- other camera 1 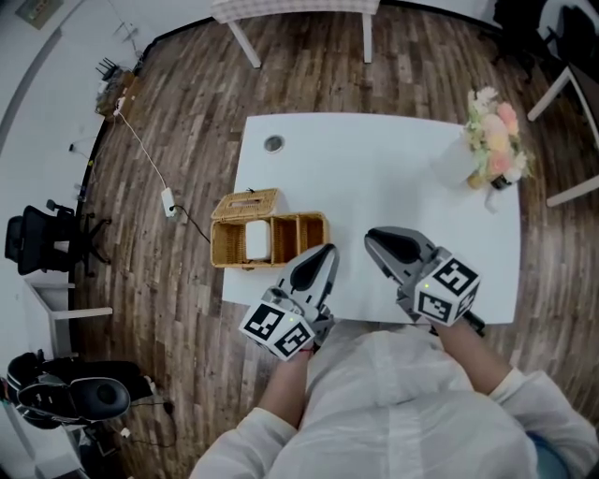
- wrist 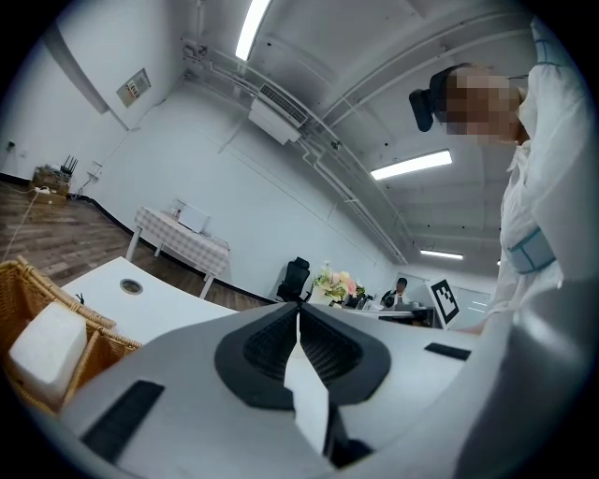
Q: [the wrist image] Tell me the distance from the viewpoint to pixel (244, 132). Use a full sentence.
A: The range from the camera to pixel (244, 132) is 2.23 m.
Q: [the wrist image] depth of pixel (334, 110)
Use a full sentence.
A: Pixel (334, 110) has a depth from the camera of 1.90 m.
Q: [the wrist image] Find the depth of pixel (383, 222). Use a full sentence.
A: In camera coordinates, pixel (383, 222) has a depth of 3.91 m.
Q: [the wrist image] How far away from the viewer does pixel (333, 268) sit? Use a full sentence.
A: The depth of pixel (333, 268) is 3.41 m.
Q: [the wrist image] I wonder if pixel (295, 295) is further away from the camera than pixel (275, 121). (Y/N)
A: Y.
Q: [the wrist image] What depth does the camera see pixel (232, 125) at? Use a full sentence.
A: The image puts pixel (232, 125) at a depth of 2.11 m.
